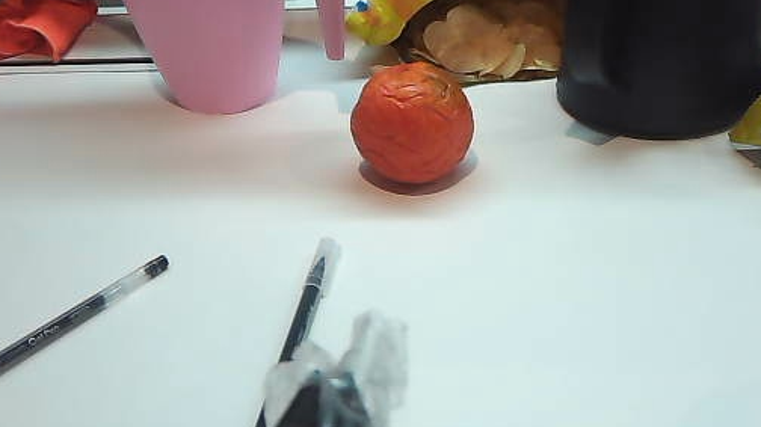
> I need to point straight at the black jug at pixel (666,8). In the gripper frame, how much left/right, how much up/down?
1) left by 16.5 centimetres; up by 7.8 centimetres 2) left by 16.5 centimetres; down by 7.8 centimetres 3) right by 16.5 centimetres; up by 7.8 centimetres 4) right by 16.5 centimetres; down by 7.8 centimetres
4
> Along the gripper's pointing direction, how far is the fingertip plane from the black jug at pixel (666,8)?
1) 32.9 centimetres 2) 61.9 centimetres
1
